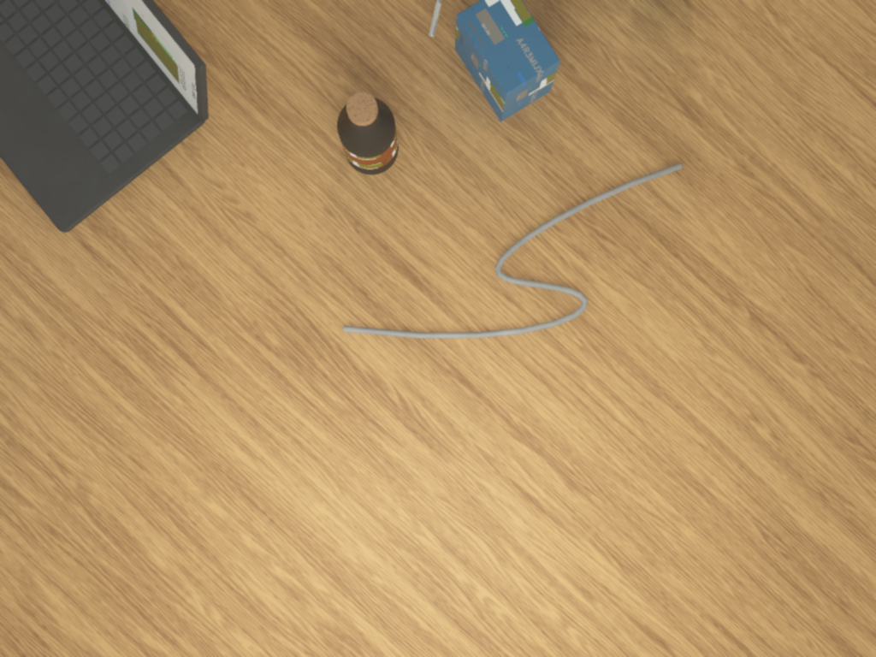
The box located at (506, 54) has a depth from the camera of 1.65 metres.
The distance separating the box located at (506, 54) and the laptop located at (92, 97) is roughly 0.47 metres.
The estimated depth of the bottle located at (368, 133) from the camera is 1.63 metres.
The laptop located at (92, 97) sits 1.79 metres from the camera.
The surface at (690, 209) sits 1.80 metres from the camera.
